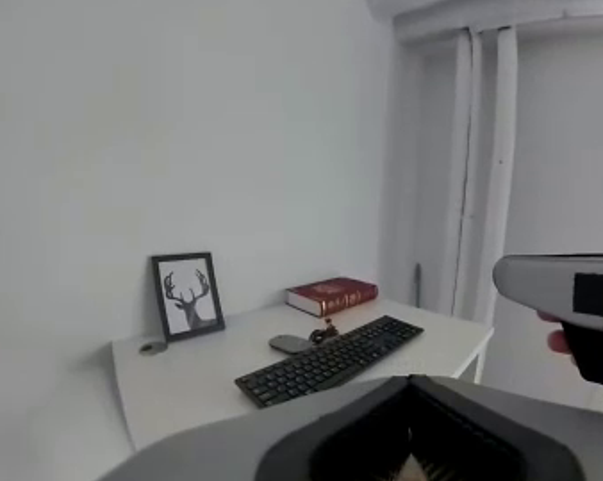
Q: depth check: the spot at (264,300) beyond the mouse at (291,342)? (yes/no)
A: yes
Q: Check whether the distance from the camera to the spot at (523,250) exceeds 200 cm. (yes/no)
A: no
